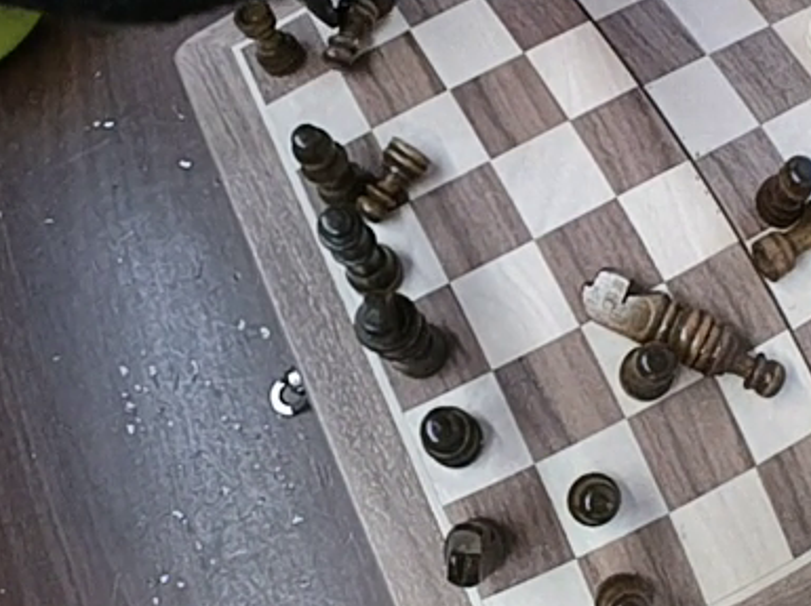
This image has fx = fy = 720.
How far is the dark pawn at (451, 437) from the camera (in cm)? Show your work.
True size ≈ 1.4 cm
Edge pixels: (437, 459), (467, 413)
Size in pixels = √((467 − 437)² + (459 − 413)²) = 55 px
Distance = focal length × true size ÷ size in pixels = 720 × 1.4 ÷ 55 = 18.3 cm
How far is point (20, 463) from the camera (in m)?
0.28
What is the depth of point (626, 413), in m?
0.19
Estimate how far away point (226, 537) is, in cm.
24.8
